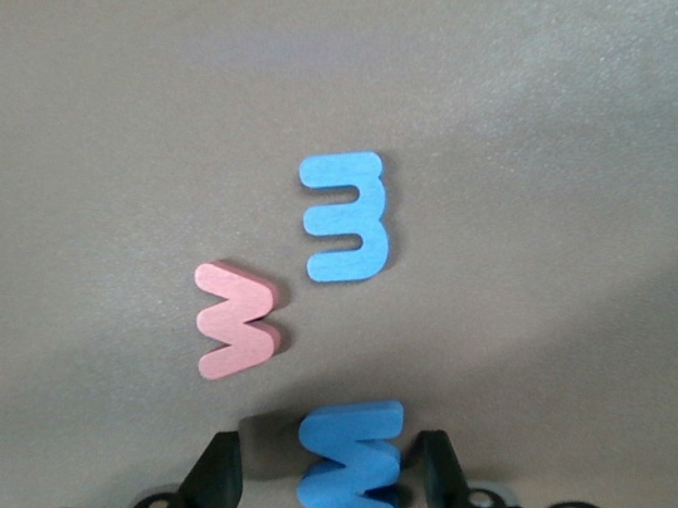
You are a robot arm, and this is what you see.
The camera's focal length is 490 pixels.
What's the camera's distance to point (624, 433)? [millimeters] 140 millimeters
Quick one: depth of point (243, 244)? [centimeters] 15.5 centimeters
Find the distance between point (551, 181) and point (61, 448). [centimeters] 18.4 centimeters
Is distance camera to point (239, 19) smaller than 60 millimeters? no
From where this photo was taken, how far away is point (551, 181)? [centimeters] 14.0 centimeters
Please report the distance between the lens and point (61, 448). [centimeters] 16.9 centimeters
